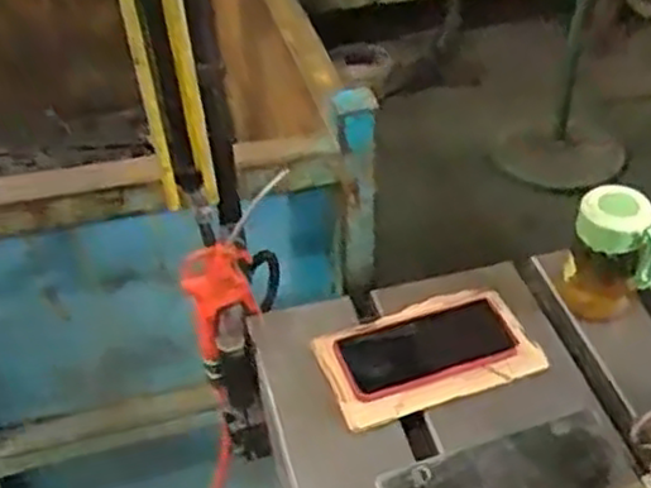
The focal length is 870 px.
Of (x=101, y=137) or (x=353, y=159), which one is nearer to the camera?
(x=353, y=159)

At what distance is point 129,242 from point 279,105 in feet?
1.354

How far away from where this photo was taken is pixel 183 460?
1465mm

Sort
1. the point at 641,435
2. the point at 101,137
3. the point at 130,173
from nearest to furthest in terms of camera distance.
the point at 641,435
the point at 130,173
the point at 101,137

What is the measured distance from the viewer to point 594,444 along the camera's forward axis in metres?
0.579

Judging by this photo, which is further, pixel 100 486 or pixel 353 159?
pixel 100 486

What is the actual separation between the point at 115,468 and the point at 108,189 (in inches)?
22.51

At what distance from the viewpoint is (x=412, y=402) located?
782 mm

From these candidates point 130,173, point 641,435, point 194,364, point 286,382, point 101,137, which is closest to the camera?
point 641,435

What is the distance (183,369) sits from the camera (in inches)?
51.29

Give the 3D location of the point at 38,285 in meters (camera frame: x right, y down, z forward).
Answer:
(-0.378, 0.056, 1.185)

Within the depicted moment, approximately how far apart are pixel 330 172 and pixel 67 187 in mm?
306

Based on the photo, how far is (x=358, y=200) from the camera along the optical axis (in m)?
1.151

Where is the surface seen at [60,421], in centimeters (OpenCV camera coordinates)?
(-39.1, 26.4, 130.6)

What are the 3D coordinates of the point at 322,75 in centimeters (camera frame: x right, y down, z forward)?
(-0.2, -23.4, 122.5)

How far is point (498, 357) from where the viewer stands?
79.7cm

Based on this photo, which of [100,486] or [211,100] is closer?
[211,100]

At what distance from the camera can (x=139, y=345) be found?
4.168 ft

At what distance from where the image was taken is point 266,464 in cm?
157.2

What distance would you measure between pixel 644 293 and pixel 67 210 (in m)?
0.655

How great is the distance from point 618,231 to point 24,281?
77.5 centimetres

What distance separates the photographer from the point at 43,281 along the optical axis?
118.3cm

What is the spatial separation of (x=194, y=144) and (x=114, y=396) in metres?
0.598
